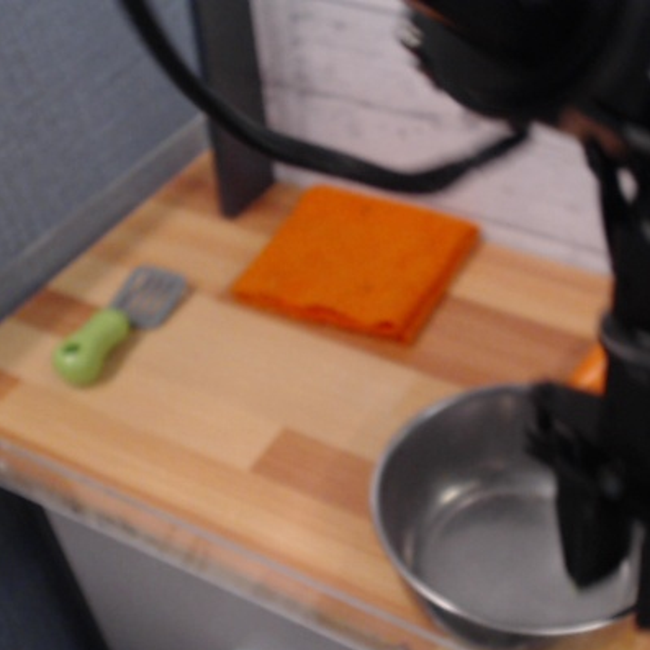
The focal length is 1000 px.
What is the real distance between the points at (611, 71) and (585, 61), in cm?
2.6
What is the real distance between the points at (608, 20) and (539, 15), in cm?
1.3
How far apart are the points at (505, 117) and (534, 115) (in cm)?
0.6
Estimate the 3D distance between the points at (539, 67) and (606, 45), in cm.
1.3
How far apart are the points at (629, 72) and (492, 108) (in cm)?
3.6
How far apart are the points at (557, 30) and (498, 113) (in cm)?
2.1
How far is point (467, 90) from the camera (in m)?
0.20
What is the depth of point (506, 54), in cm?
18.0
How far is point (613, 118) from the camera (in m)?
0.22
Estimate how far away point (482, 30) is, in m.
0.17
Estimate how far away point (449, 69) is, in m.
0.20
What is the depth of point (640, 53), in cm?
21.2
